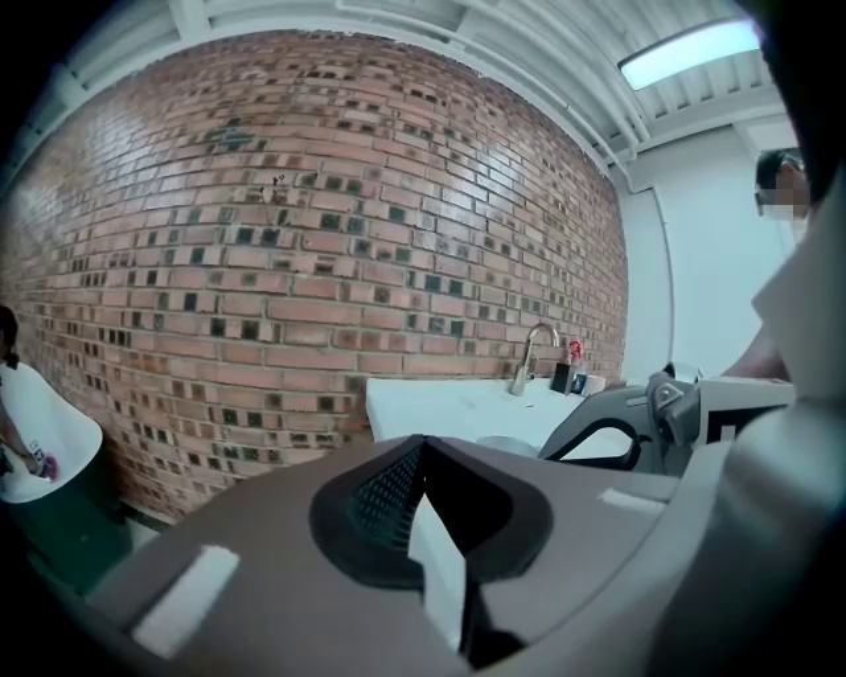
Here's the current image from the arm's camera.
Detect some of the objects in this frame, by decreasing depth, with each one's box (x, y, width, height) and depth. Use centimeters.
- black container: [550, 362, 25, 33]; 70.8 cm
- silver faucet: [510, 323, 50, 74]; 63.2 cm

